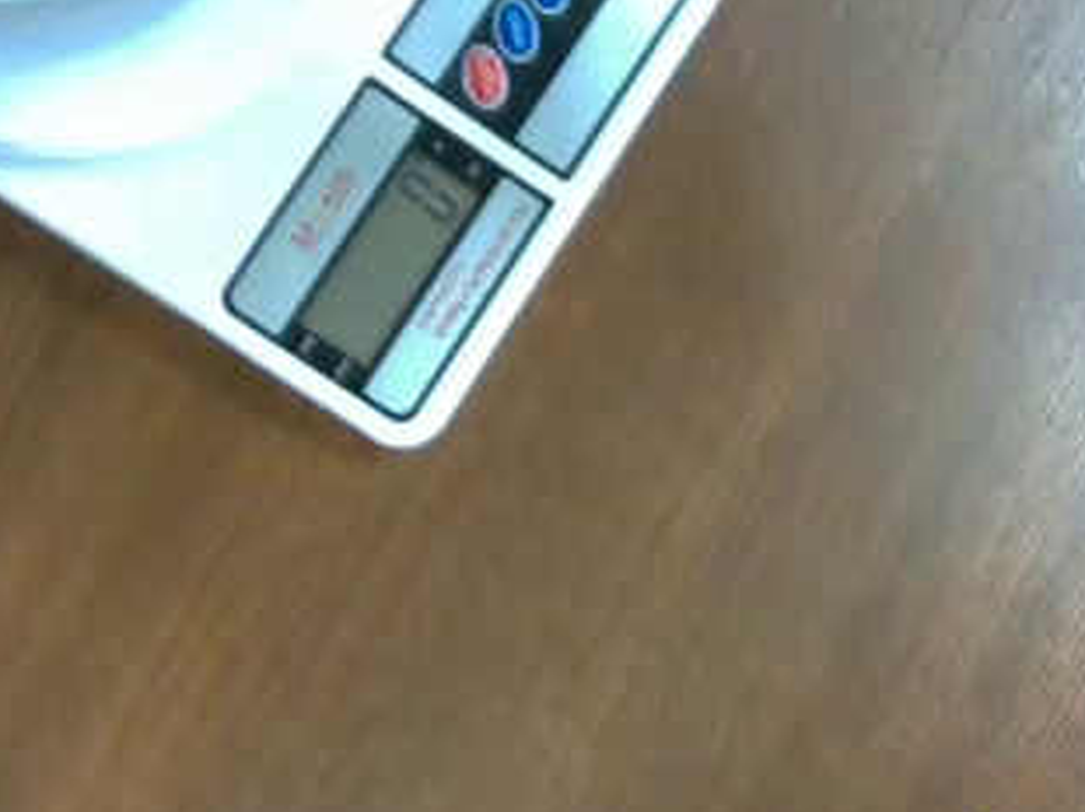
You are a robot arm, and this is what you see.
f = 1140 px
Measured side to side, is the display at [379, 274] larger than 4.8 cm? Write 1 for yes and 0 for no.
0
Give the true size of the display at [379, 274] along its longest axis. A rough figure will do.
5 cm
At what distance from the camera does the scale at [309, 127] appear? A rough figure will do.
28 cm
